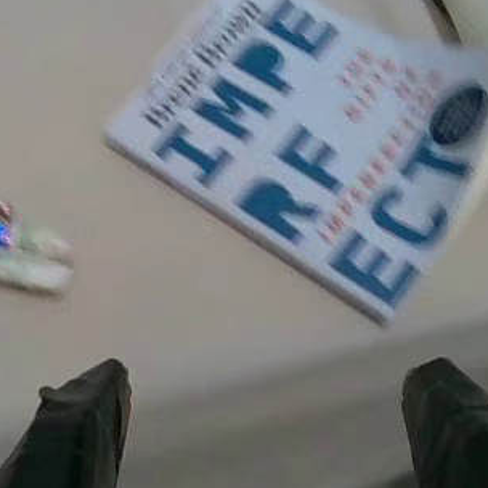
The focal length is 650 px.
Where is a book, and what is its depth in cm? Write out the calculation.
Position in the image: (325, 132)
Opposite edges: (188, 20), (464, 202)
Apparent span = √((464 − 188)² + (202 − 20)²) = 331 px
True span ≈ 19.3 cm
Depth = focal length × true span / apparent span = 650 × 19.3 / 331 = 37.9 cm
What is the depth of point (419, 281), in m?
0.342
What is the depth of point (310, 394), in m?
0.350
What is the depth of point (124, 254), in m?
0.347
